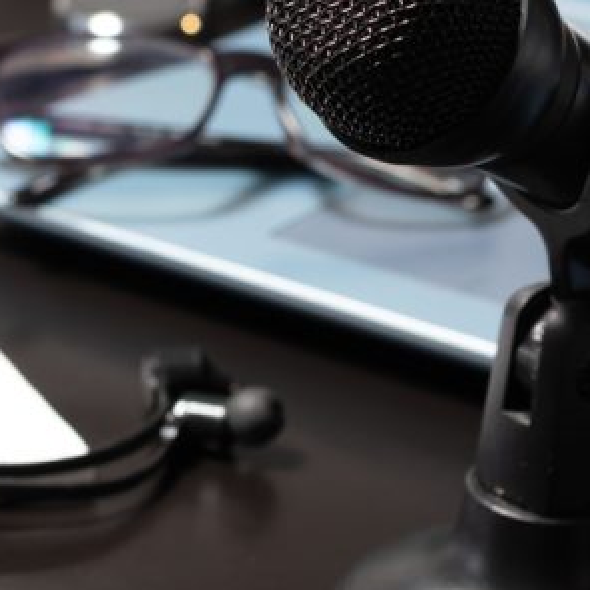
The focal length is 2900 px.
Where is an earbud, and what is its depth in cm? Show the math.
Pixel: (211, 402)
Edge pixels: (143, 364), (273, 438)
Apparent size = √((273 - 143)² + (438 - 364)²) = 150 px
Actual size ≈ 3.1 cm
Distance from the camera = focal length · actual size / apparent size = 2900 · 3.1 / 150 = 59.9 cm
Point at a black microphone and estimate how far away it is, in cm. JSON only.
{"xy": [550, 396], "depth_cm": 50.8}
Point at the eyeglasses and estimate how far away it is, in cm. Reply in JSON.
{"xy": [153, 115], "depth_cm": 70.2}
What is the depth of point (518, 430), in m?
0.513
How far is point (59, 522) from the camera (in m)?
0.570
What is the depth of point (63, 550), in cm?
56.3
